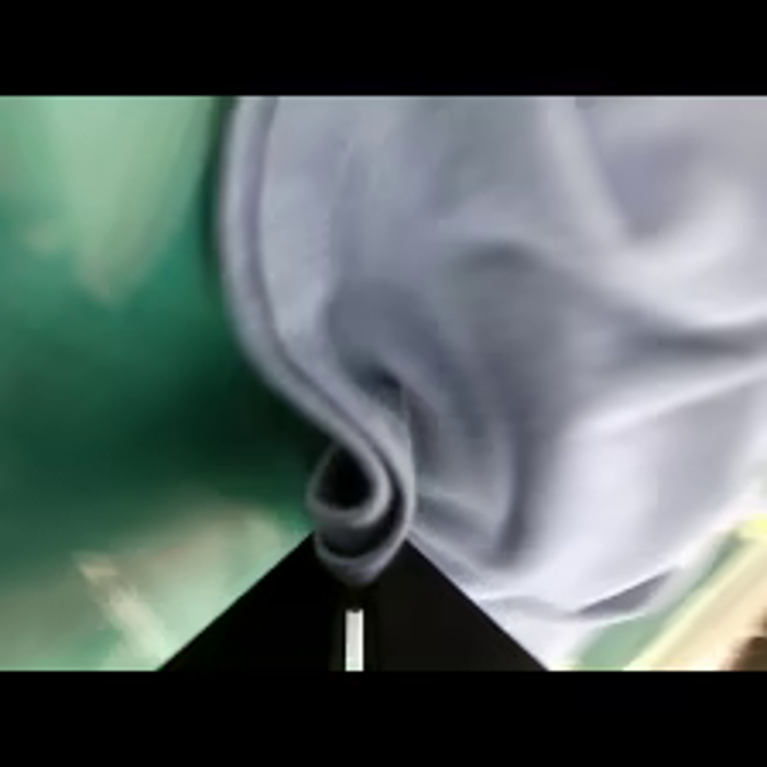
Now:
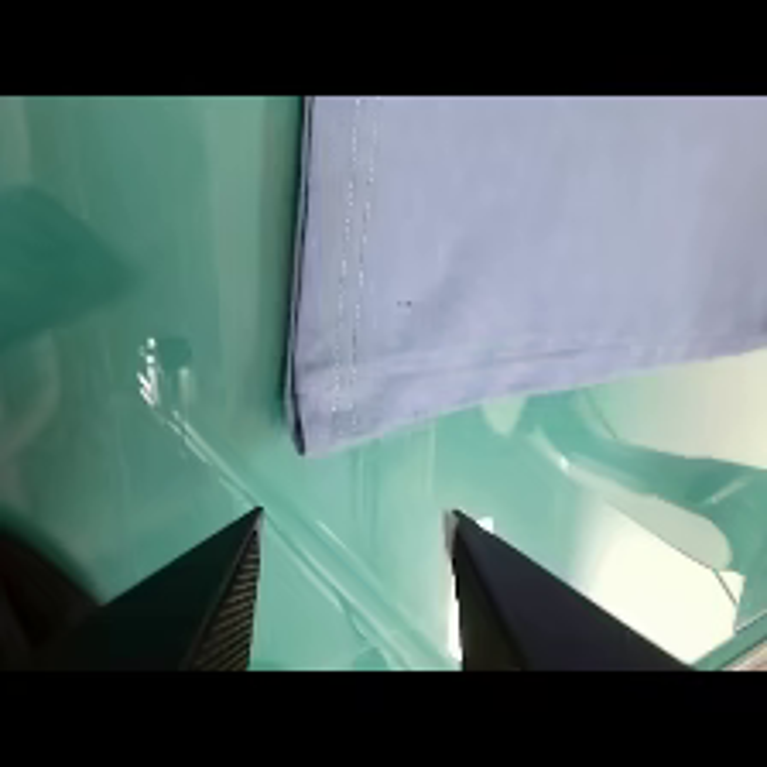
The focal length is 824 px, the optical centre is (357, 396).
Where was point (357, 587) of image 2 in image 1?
out of view
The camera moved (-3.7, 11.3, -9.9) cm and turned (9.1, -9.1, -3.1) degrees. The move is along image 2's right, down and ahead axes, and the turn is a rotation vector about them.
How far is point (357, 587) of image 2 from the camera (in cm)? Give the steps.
Match in image 1: out of view, so can't triangulate
Estimated depth ≈ 30.0 cm
